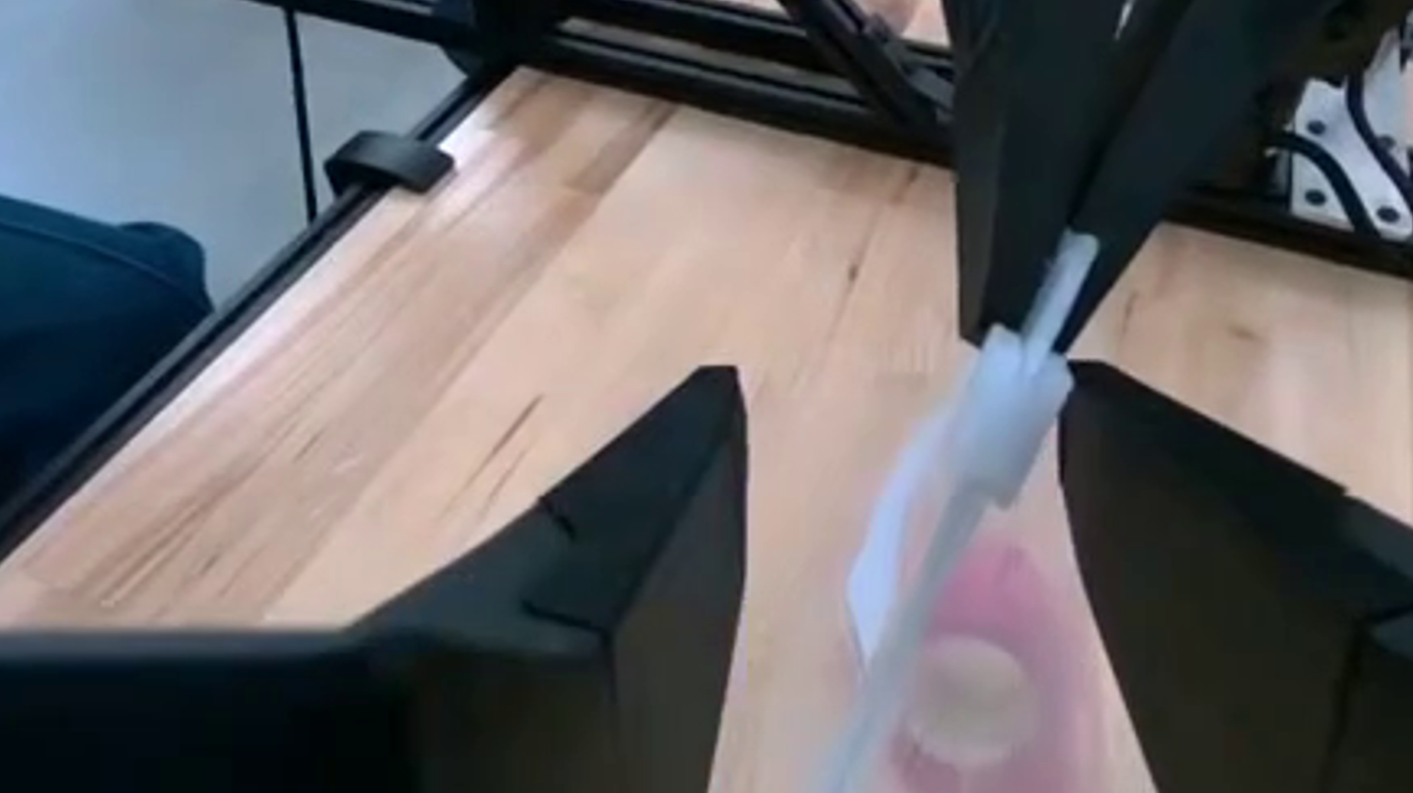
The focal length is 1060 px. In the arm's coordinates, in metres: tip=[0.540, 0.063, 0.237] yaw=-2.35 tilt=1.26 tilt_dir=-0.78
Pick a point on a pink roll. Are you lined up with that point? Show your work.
Pink roll: pixel (987, 680)
Where the gripper would land if lowered straight down: below the picture
Gap right in the picture ≈ 0.052 m
Gap up in the picture ≈ 0.099 m
Picture right, in the arm's axes = (cos(yaw), sin(yaw)) = (cos(-2.35), sin(-2.35)) = (-0.703, -0.711)
Picture up, in the arm's axes = (-sin(yaw), cos(yaw)) = (0.711, -0.703)
Move = gap right * picture right + gap up * picture up = 0.052 * (-0.703, -0.711) + 0.099 * (0.711, -0.703) = (0.034, -0.107) m
New position = tip + move = (0.540, 0.063) + (0.034, -0.107) = (0.574, -0.044) m
Length of the move = sqrt(0.034^2 + (-0.107)^2) = 0.112 m
Lined up (within 0.02 m)? 0.112 >= 0.02, so no
